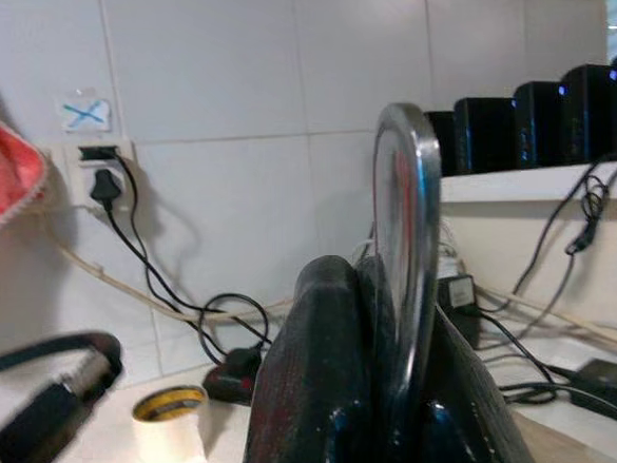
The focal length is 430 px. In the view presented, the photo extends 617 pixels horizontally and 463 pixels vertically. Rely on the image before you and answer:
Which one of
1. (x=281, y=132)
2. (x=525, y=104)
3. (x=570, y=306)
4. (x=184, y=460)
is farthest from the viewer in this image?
(x=281, y=132)

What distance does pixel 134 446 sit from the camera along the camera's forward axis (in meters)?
0.462

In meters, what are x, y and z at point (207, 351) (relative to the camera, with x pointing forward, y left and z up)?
(0.641, 0.154, -0.182)

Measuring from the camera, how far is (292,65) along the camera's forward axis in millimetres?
696

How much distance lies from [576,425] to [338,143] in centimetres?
51.7

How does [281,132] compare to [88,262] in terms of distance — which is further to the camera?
[281,132]

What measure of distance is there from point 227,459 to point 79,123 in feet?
1.497

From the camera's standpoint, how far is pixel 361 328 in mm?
69

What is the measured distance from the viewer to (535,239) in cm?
51.8

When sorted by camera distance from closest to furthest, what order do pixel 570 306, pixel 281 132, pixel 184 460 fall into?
pixel 184 460 → pixel 570 306 → pixel 281 132

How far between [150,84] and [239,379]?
0.423 meters

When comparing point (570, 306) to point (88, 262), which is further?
point (88, 262)

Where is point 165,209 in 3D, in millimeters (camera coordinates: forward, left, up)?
(616, 208, 32)

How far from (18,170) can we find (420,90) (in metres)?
0.651

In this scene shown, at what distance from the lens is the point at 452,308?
1.818ft

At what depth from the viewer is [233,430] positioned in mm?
469

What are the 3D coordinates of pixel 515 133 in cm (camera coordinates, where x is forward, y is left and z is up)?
(60.2, -29.7, 14.1)

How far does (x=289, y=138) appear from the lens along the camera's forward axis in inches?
27.42

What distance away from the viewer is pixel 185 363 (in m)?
0.638

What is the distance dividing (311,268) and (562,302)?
51.4cm

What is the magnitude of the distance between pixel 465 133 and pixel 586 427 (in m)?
0.414

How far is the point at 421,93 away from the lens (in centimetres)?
78.9
